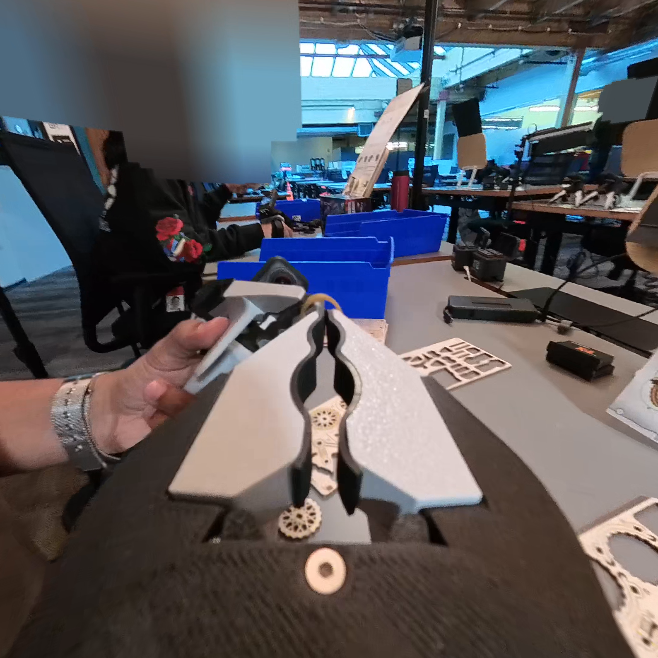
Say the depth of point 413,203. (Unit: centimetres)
172.4
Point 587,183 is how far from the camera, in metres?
1.885
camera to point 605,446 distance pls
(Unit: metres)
0.288
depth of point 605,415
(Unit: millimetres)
325
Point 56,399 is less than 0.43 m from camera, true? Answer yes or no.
Yes.
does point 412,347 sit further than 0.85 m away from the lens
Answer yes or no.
No.
